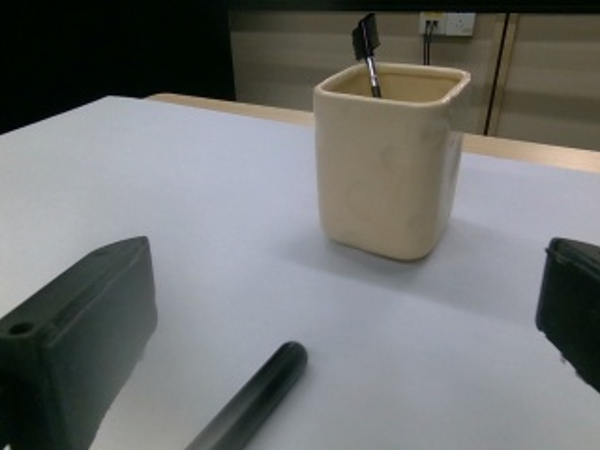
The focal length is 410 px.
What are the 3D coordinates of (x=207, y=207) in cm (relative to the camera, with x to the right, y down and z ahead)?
(-7.9, -1.5, 34.9)

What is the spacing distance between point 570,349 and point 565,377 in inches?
5.58

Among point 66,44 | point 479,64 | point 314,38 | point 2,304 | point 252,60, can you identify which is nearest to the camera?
point 2,304

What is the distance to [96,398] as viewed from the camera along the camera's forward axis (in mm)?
69

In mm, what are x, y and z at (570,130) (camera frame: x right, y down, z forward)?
(887, -310, 1305)

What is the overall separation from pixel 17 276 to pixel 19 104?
88.7 cm

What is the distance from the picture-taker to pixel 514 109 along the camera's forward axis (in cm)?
136.1

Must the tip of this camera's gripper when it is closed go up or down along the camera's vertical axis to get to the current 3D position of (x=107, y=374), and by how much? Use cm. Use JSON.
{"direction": "down", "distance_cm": 2.0}

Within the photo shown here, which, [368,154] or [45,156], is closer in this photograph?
[368,154]

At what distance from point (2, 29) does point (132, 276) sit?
3.692 ft

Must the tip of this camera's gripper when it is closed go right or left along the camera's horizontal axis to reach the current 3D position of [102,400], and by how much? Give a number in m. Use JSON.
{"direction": "left", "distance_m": 0.045}

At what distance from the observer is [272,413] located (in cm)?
19.0

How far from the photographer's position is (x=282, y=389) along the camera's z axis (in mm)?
190

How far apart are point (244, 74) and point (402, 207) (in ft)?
5.572

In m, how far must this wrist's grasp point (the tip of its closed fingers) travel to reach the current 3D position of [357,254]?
0.174

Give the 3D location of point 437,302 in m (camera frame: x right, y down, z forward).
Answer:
(0.081, 0.046, 0.239)

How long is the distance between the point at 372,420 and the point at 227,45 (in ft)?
4.690

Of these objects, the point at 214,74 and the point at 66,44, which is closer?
the point at 66,44

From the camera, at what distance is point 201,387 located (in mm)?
204

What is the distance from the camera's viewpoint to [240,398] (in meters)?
0.182

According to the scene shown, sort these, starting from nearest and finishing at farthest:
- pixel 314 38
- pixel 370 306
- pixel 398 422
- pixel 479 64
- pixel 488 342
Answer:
pixel 398 422, pixel 488 342, pixel 370 306, pixel 479 64, pixel 314 38

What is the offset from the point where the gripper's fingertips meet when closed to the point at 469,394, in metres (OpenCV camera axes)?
(0.068, 0.073, 0.076)

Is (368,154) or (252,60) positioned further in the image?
(252,60)

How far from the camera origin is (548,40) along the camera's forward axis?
121.5cm

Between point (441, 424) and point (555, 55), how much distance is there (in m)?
1.411

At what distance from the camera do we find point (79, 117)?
582mm

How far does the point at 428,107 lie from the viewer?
0.207 m
